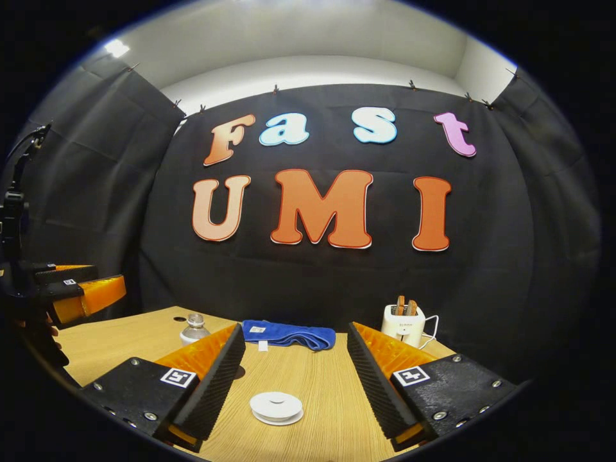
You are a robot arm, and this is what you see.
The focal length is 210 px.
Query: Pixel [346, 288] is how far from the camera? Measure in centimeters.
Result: 71.8 cm
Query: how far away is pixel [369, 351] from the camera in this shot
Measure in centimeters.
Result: 9.5 cm
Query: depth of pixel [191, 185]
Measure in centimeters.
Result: 92.0 cm
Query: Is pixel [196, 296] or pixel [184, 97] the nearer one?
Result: pixel [196, 296]
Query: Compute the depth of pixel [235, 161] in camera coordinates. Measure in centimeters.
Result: 91.1 cm
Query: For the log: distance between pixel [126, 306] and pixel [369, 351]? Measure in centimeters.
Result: 117.6 cm
